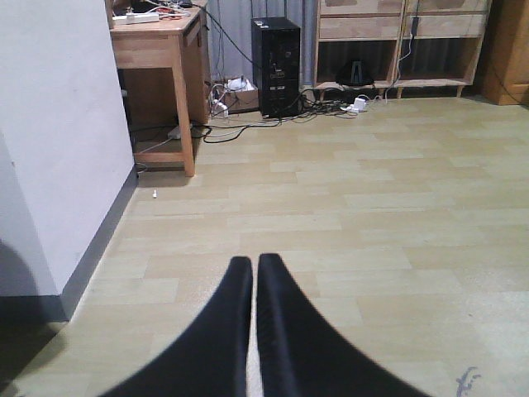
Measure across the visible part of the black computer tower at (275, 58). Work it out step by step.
True size ≈ 64.7 cm
Edges: (275, 17), (275, 117)
Size in pixels = 117 − 17 = 100 px
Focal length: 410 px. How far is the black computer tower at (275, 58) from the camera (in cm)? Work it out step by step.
Depth = focal length × true size ÷ size in pixels = 410 × 64.7 ÷ 100 = 265.3 cm
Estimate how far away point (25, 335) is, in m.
1.244
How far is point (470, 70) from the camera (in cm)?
299.9
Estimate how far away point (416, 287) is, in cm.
137.5
